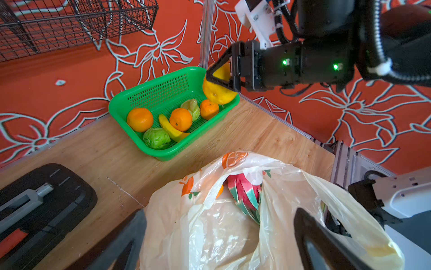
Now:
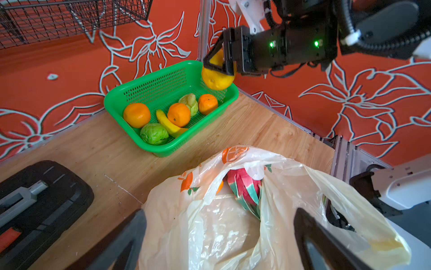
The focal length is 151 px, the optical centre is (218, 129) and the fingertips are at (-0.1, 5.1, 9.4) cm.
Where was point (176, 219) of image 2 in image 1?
[177, 222]
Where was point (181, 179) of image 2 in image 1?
[182, 183]
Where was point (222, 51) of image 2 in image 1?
[229, 65]
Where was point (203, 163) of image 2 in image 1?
[204, 168]
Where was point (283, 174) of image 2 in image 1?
[282, 179]
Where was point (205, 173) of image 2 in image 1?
[206, 177]
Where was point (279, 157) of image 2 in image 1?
[278, 163]
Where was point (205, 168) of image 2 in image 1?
[206, 173]
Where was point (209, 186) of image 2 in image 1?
[209, 191]
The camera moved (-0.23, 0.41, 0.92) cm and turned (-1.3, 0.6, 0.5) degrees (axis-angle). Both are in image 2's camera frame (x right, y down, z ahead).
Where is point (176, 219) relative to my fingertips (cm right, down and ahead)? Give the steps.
Match in image 1: (177, 222)
Lens distortion: small
Without the rotation = (177, 222) rotated by (1.3, -0.6, -0.5) degrees = (177, 218)
Shift in x = 177 - 176 = 1 px, too small to triangulate
Estimated depth: about 20.1 cm
Right of the camera: about -5.6 cm
Down from the camera: about 11.1 cm
From the fingertips = (right, down, depth) - fingertips = (-5.6, 11.1, 20.1) - (-0.1, 5.1, 9.4) = (-5.5, 6.0, 10.7) cm
Between the fingers? no
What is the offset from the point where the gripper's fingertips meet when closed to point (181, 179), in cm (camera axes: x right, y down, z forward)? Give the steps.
Match in image 1: (182, 183)
Lens distortion: small
Without the rotation = (182, 183) rotated by (1.3, -0.6, -0.5) degrees = (181, 180)
Shift in y = 180 - 179 = 1 px, too small to triangulate
Estimated depth: about 26.9 cm
Right of the camera: about -6.6 cm
Down from the camera: about 8.3 cm
From the fingertips = (right, down, depth) - fingertips = (-6.6, 8.3, 26.9) - (-0.1, 5.1, 9.4) = (-6.5, 3.2, 17.5) cm
Between the fingers? no
